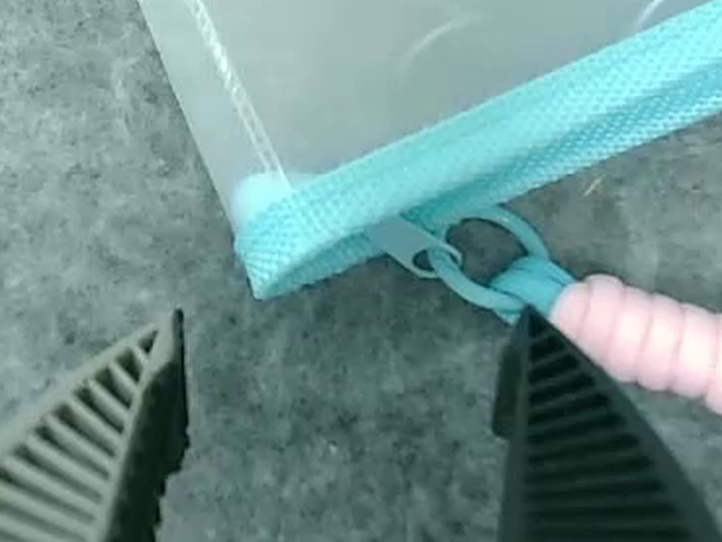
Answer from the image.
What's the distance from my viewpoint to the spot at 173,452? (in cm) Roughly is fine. ~12 cm.
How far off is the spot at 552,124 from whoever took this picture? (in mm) ~140 mm.
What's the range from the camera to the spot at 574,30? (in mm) ~171 mm.
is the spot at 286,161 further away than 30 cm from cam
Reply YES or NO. NO.
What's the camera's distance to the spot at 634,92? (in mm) ~141 mm.
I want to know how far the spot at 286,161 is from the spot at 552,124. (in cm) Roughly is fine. ~5 cm.
